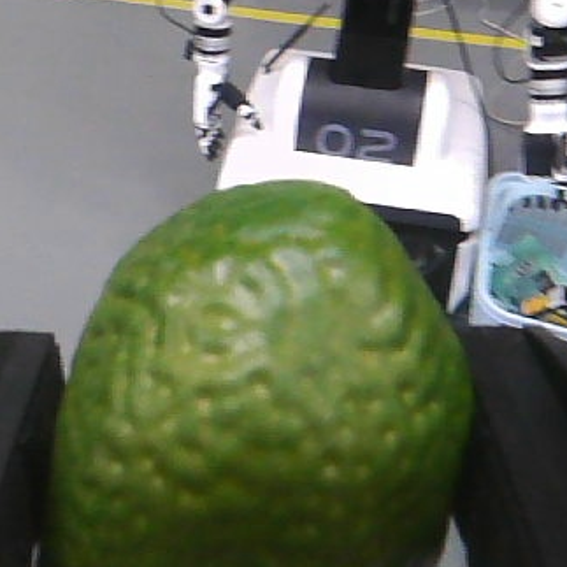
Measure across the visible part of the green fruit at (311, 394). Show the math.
Real span ≈ 4.9 cm
Endpoints: (65, 394), (471, 394)
Apparent span = 471 - 65 = 406 px
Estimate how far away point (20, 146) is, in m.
2.080
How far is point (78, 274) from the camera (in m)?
1.736
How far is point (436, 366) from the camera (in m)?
0.102
